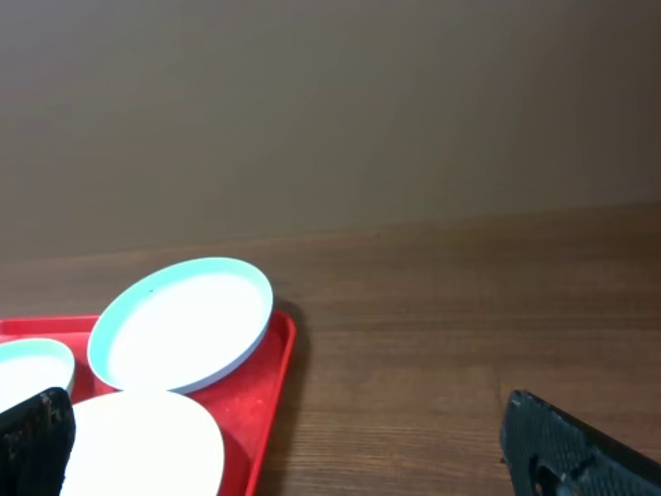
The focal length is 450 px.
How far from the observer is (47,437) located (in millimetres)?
80

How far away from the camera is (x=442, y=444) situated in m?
0.30

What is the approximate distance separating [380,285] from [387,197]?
160 mm

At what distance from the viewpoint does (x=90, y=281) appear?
0.60 meters

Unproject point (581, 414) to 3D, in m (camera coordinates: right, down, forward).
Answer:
(0.167, 0.111, 0.314)

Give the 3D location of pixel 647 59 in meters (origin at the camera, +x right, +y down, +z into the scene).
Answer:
(0.344, -0.205, 0.517)

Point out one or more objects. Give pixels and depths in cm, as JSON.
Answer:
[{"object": "tray", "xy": [270, 386], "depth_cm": 36.5}]

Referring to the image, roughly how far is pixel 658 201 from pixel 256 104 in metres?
0.51

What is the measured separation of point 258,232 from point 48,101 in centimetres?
34.0

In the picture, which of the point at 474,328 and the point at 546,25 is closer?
the point at 474,328

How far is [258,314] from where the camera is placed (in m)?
0.42

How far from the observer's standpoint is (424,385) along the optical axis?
0.35 metres

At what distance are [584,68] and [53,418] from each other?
602 millimetres

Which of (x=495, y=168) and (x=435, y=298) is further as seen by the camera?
(x=495, y=168)

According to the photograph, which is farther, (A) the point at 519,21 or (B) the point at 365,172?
(B) the point at 365,172

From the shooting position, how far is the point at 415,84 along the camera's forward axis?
1.774 feet

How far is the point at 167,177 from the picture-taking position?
2.019ft

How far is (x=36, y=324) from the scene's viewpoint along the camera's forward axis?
48.3 cm
